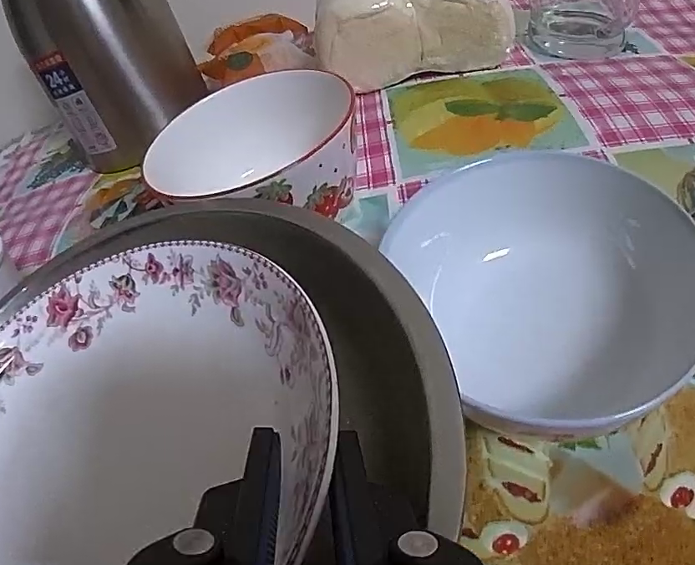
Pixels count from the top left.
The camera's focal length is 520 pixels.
Locate a floral plate with one point.
121,414
Report the depth value at the steel thermos.
0.304 meters
For the log: distance between point 665,396 and point 22,399?
0.233 meters
What distance separates the pale blue bowl at 547,297 from the camera?
0.187 meters
Is there a metal pan in view? Write 1 for yes and 0 for no.
1
how far away is point 678,374 from the camera in this shot
0.118 meters
